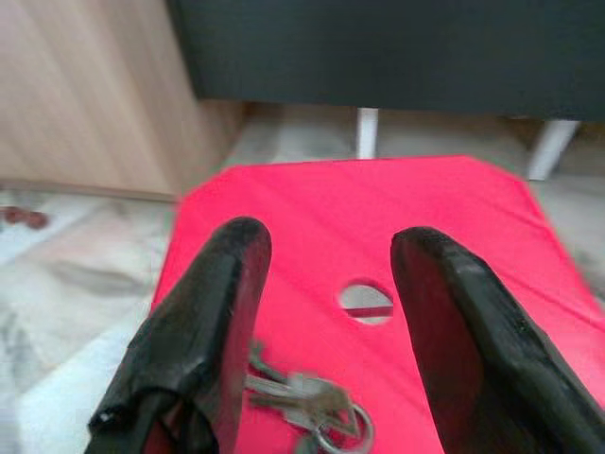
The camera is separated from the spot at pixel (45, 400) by 62.2 centimeters.
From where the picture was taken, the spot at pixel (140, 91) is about 62.0 centimeters away.
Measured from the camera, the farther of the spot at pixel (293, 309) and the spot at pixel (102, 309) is the spot at pixel (102, 309).
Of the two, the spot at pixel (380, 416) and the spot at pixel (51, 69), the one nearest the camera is the spot at pixel (380, 416).
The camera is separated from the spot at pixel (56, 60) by 58.5 centimeters.
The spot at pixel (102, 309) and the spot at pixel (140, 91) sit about 41.1 centimeters from each other.
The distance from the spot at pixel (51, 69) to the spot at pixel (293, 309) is 61.6 centimeters.
